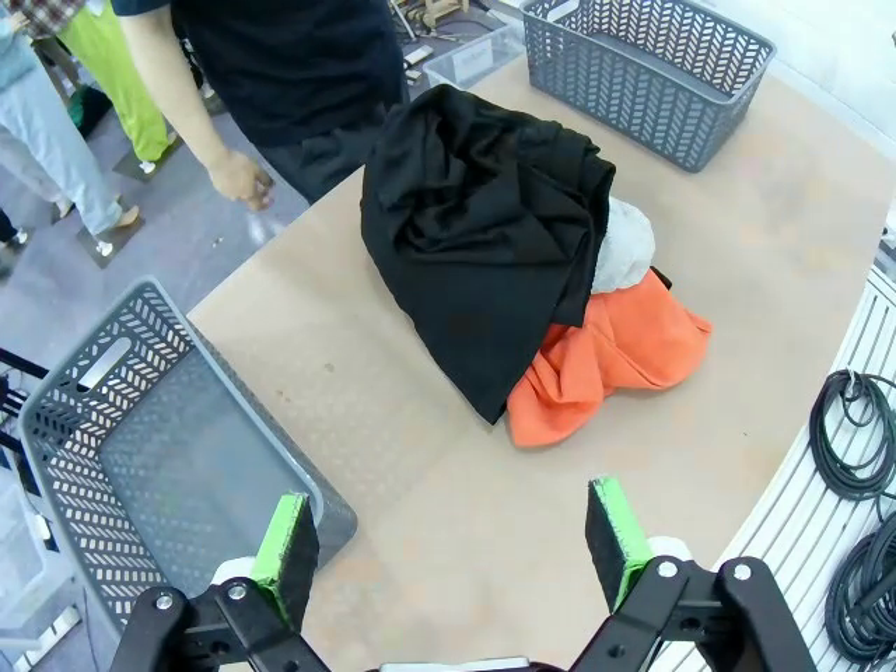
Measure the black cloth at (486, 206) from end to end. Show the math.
Actual size ≈ 23.9 cm
Edges: (435, 359), (518, 112)
Apparent size = √((518 − 435)² + (359 − 112)²) = 261 px
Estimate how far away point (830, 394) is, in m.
0.548
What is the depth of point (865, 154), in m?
0.562
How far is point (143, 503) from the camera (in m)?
0.457
